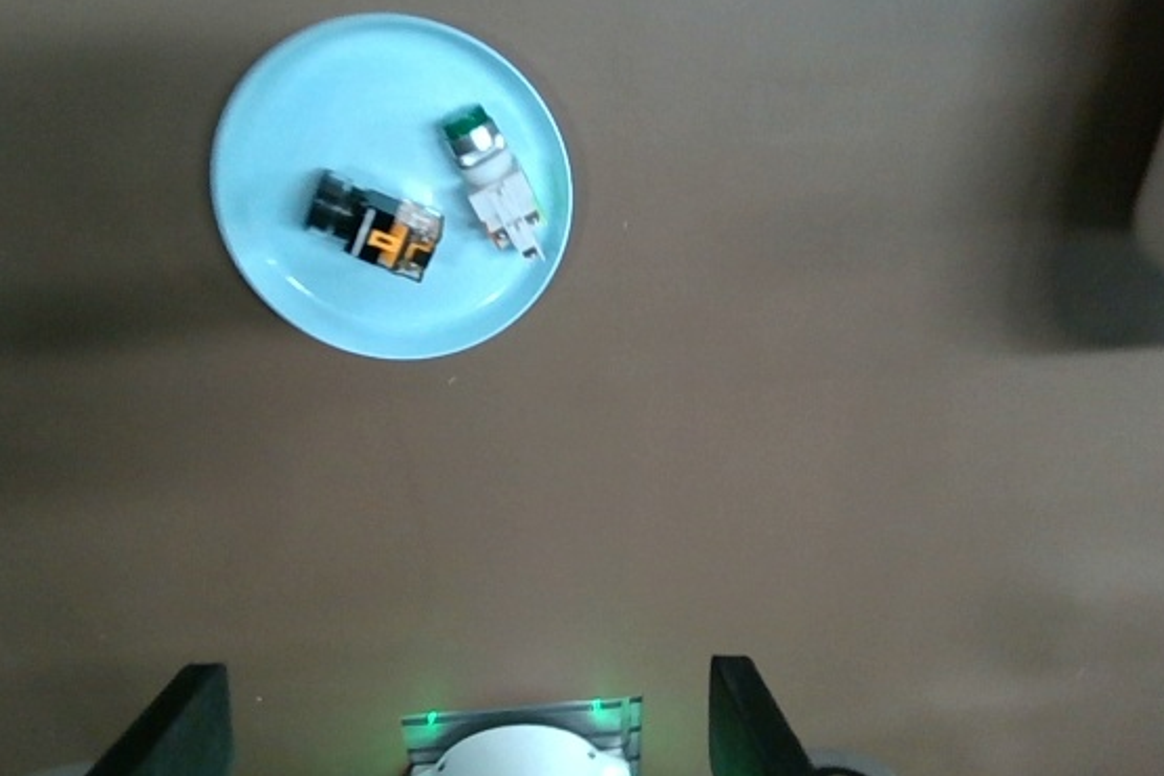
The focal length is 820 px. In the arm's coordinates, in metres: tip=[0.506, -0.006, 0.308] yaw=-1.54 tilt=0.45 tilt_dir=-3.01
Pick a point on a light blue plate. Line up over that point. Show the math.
Light blue plate: at (349, 97)
Going straight down, the gripper lands at: (476, 205)
Offset right in the image ~ -0.062 m
Offset up in the image ~ 0.047 m
Image right, in the arm's axes = (cos(yaw), sin(yaw)) = (cos(-1.54), sin(-1.54)) = (0.031, -1.000)
Image up, in the arm's axes = (-sin(yaw), cos(yaw)) = (1.000, 0.031)
Move = offset right * image right + offset up * image up = -0.062 * (0.031, -1.000) + 0.047 * (1.000, 0.031) = (0.045, 0.063) m
New position = tip + move = (0.506, -0.006) + (0.045, 0.063) = (0.551, 0.057) m
Length of the move = sqrt(0.045**2 + 0.063**2) = 0.077 m
Already lined up (within 0.02 m)? 0.077 >= 0.02, so no
